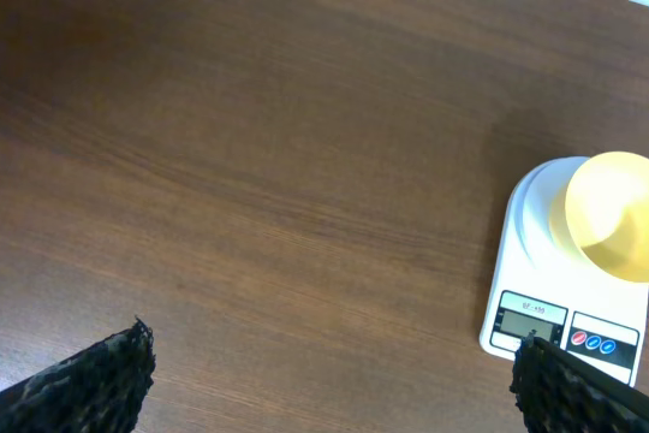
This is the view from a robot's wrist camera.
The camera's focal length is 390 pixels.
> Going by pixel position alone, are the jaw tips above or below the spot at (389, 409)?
Above.
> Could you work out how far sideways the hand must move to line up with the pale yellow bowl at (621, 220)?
278 millimeters right.
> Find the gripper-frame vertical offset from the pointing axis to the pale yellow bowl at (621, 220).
99 millimeters down.
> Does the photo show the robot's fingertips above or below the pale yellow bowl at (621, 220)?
Below.
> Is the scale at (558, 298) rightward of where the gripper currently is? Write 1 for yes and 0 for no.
1
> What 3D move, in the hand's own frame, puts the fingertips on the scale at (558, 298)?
213 millimeters right; 166 millimeters down; 235 millimeters forward.
